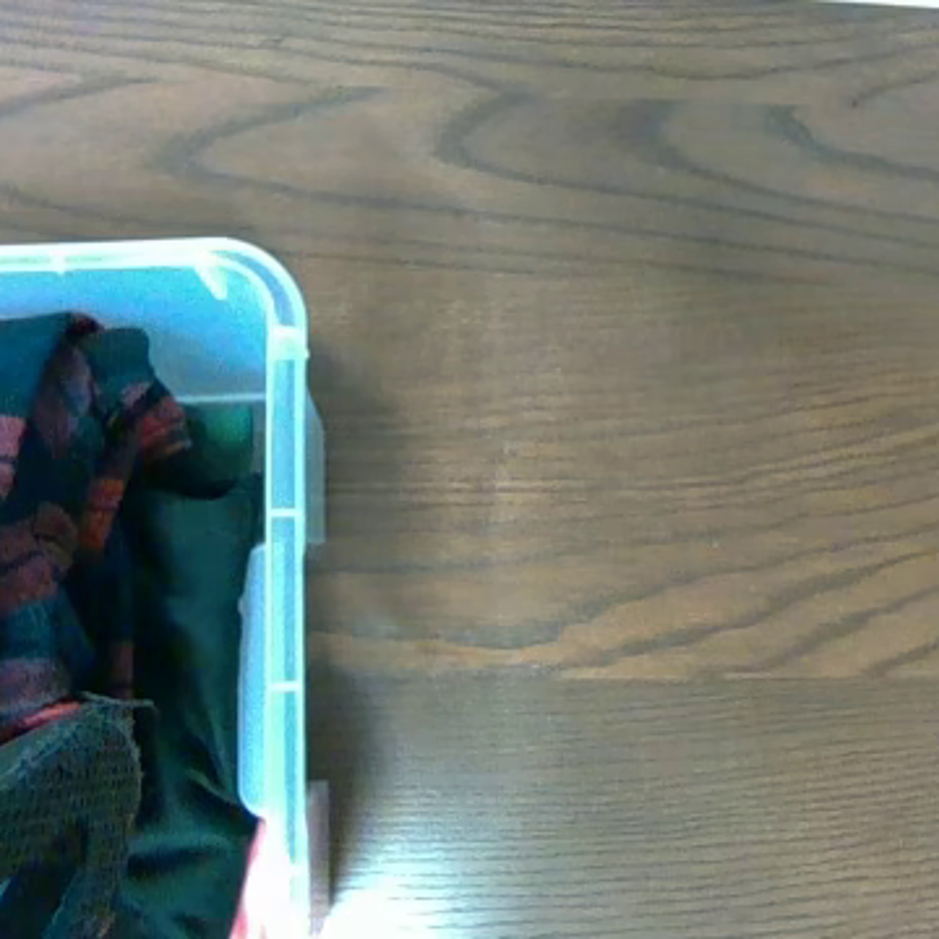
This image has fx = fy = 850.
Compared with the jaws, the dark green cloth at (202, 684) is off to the left.
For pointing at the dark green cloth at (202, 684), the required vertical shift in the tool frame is down.
